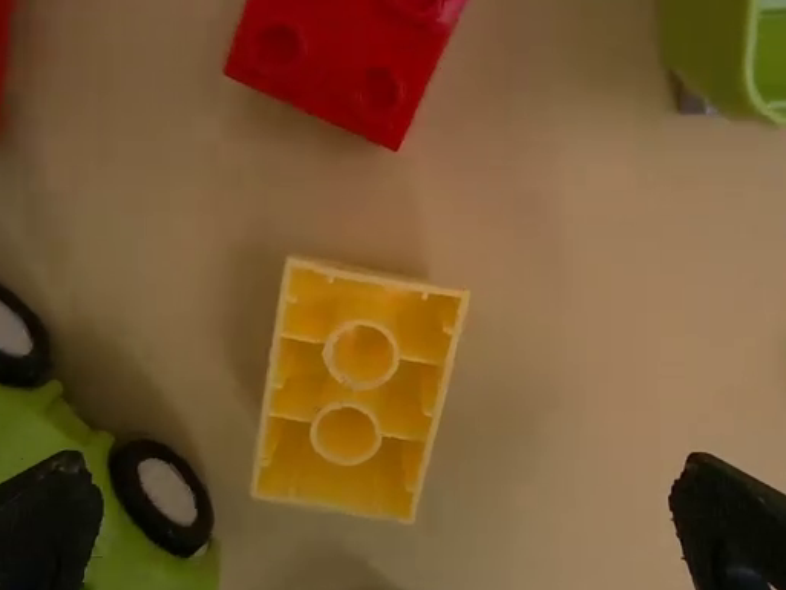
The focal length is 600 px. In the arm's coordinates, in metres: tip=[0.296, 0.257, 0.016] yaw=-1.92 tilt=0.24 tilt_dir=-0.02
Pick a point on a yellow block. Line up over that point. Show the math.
Yellow block: pixel (359, 390)
Going straight down, the gripper lands at: (389, 430)
Gap right in the picture ≈ -0.006 m
Gap up in the picture ≈ 0.007 m
Picture right, in the arm's axes = (cos(yaw), sin(yaw)) = (cos(-1.92), sin(-1.92)) = (-0.342, -0.940)
Picture up, in the arm's axes = (-sin(yaw), cos(yaw)) = (0.940, -0.342)
Move = gap right × picture right + gap up × picture up = -0.006 × (-0.342, -0.940) + 0.007 × (0.940, -0.342) = (0.009, 0.003) m
Goal = tip + move = (0.296, 0.257) + (0.009, 0.003) = (0.305, 0.260) m
Distance to move = √(0.009² + 0.003²) = 0.009 m
Lined up before moving (within 0.02 m)? 0.009 < 0.02, so yes
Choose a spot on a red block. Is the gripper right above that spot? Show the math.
Red block: pixel (370, 3)
Going straight down, the gripper lands at: (389, 430)
Gap right in the picture ≈ -0.003 m
Gap up in the picture ≈ 0.075 m
Picture right, in the arm's axes = (cos(yaw), sin(yaw)) = (cos(-1.92), sin(-1.92)) = (-0.342, -0.940)
Picture up, in the arm's axes = (-sin(yaw), cos(yaw)) = (0.940, -0.342)
Move = gap right × picture right + gap up × picture up = -0.003 × (-0.342, -0.940) + 0.075 × (0.940, -0.342) = (0.072, -0.023) m
Goal = tip + move = (0.296, 0.257) + (0.072, -0.023) = (0.368, 0.234) m
Distance to move = √(0.072² + (-0.023)²) = 0.076 m
Lined up (within 0.02 m)? 0.076 ≥ 0.02, so no
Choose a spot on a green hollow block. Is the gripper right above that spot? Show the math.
Green hollow block: pixel (719, 20)
Going straight down, the gripper lands at: (389, 430)
Gap right in the picture ≈ 0.050 m
Gap up in the picture ≈ 0.070 m
Picture right, in the arm's axes = (cos(yaw), sin(yaw)) = (cos(-1.92), sin(-1.92)) = (-0.342, -0.940)
Picture up, in the arm's axes = (-sin(yaw), cos(yaw)) = (0.940, -0.342)
Move = gap right × picture right + gap up × picture up = 0.050 × (-0.342, -0.940) + 0.070 × (0.940, -0.342) = (0.049, -0.071) m
Goal = tip + move = (0.296, 0.257) + (0.049, -0.071) = (0.345, 0.186) m
Distance to move = √(0.049² + (-0.071)²) = 0.086 m
Lined up (within 0.02 m)? 0.086 ≥ 0.02, so no
